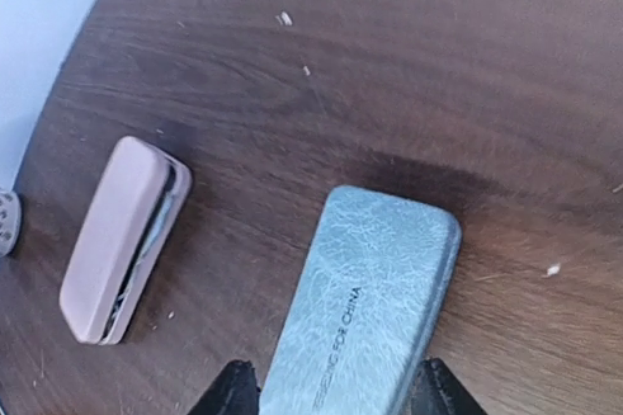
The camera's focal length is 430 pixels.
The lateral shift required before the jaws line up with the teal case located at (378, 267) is 2.2 centimeters right.
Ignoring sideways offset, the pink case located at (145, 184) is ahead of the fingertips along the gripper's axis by 18.5 centimeters.
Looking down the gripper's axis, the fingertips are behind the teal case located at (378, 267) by 9.5 centimeters.
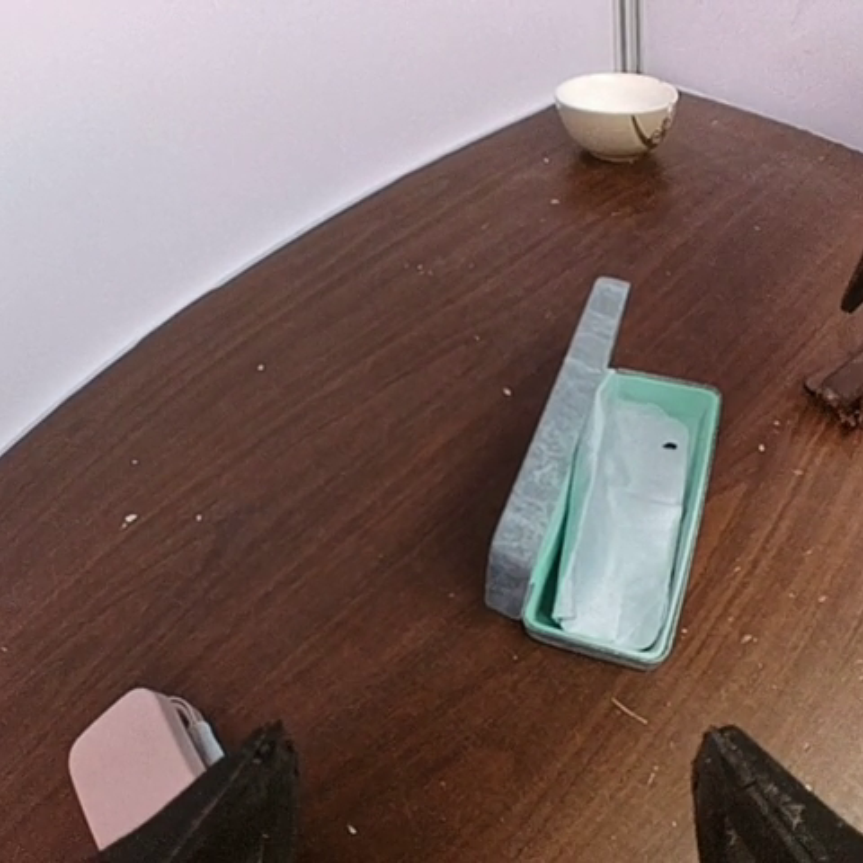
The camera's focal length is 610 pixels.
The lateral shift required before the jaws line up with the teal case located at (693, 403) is 10.9 centimeters right.
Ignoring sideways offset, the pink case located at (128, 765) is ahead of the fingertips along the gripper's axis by 6.9 centimeters.
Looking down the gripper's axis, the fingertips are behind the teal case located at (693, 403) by 24.4 centimeters.
